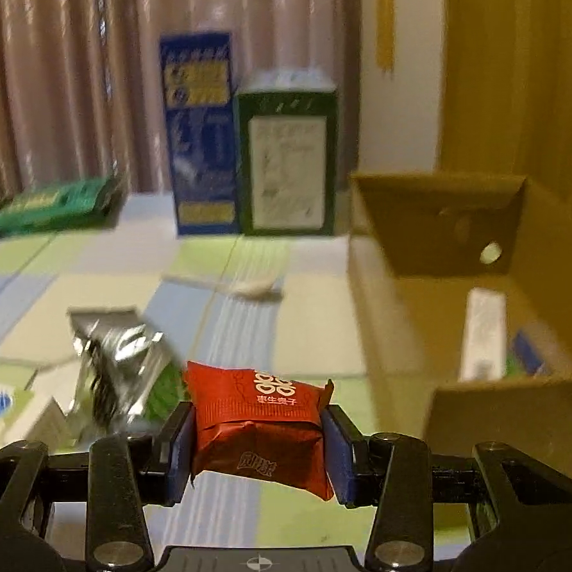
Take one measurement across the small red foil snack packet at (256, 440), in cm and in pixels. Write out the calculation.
Actual span ≈ 3.1 cm
Endpoints: (250, 478), (269, 375)
Span in pixels = √((269 - 250)² + (478 - 375)²) = 105 px
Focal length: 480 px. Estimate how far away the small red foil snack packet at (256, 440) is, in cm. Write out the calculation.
Distance from the camera = focal length · actual span / span in pixels = 480 · 3.1 / 105 = 14.2 cm
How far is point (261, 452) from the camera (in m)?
0.131
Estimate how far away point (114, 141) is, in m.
1.533
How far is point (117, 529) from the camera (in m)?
0.063
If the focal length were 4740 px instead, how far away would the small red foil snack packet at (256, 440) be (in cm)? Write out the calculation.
Distance from the camera = focal length · actual span / span in pixels = 4740 · 3.1 / 105 = 139.9 cm
